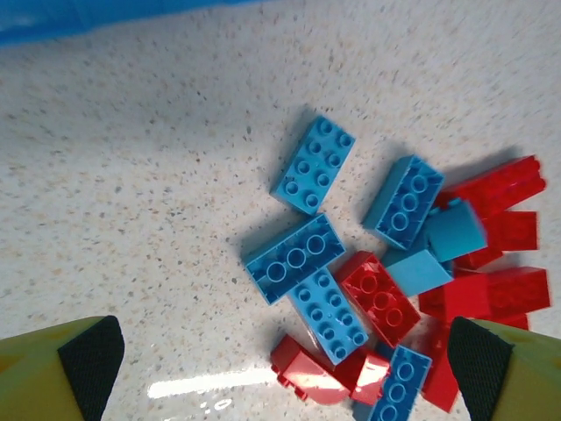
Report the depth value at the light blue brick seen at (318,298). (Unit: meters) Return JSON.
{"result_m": 0.230}
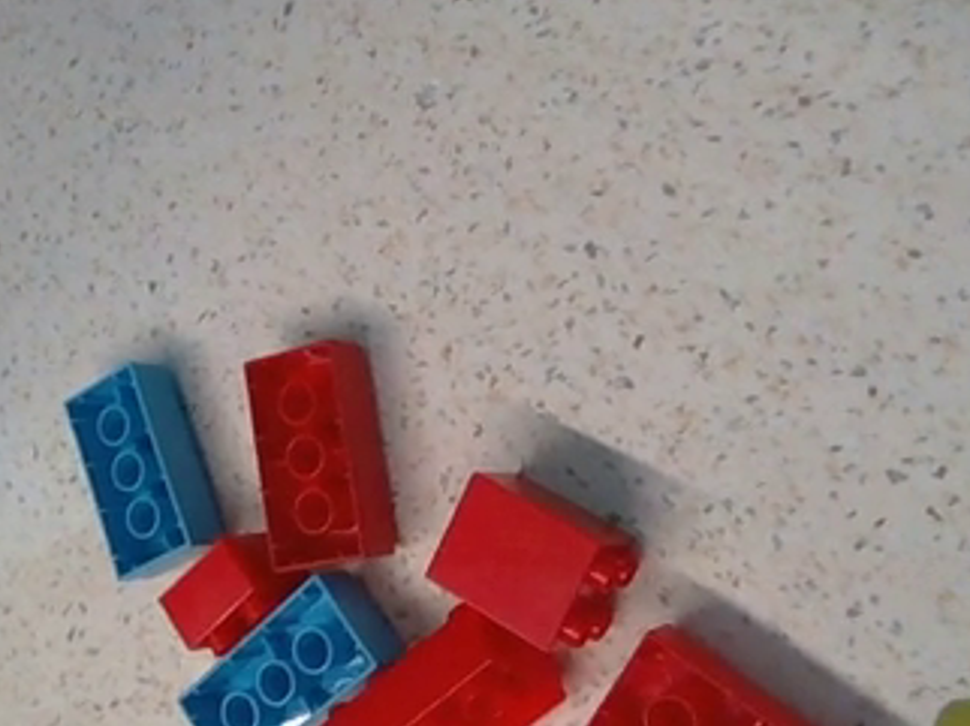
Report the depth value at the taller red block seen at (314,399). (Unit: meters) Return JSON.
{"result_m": 0.347}
